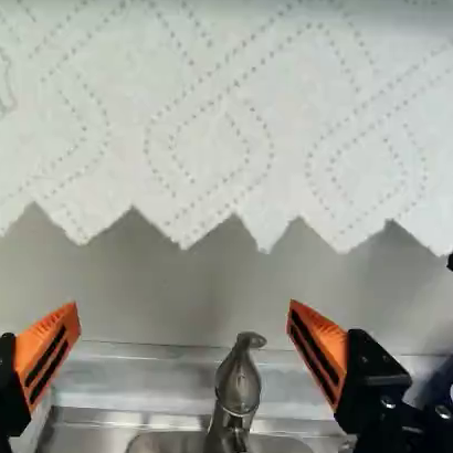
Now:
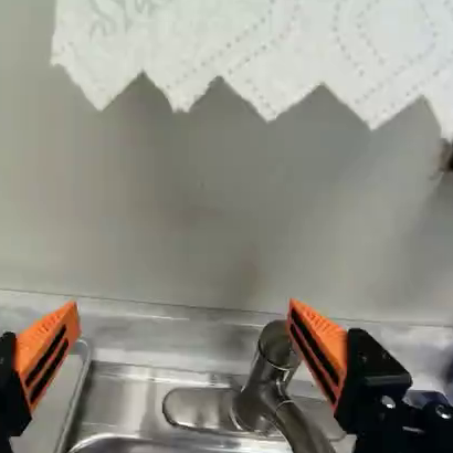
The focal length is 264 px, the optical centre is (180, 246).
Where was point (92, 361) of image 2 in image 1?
[53, 408]
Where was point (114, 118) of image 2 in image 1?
hidden
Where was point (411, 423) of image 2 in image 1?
on the gripper
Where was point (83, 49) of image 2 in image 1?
out of view
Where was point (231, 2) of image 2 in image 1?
[47, 132]
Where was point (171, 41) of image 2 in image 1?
out of view
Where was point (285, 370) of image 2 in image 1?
[242, 416]
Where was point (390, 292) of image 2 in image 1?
[351, 324]
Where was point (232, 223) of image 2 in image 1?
[188, 263]
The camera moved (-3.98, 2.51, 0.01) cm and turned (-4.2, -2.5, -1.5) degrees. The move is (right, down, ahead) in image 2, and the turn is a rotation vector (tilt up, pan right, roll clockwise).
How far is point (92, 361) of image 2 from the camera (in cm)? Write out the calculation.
In image 1: (53, 408)
Lens distortion: small
Without the rotation = (53, 408) rotated by (4.2, 2.5, 1.5) degrees = (68, 377)
Shift in x = 68 - 92 = -24 px
Pixels from centre = 68 - 180 = -112 px
Depth = (focal length * move right - pixels from centre * move ahead) / shift = (264 * (-3.98) - (-112) * 0.01) / (-24) = (-1050.72 - (-1.12)) / (-24) = -1049.6 / (-24) = 43.7 cm
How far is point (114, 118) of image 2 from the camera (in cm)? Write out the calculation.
In image 1: hidden, so can't triangulate
Depth: about 26.1 cm
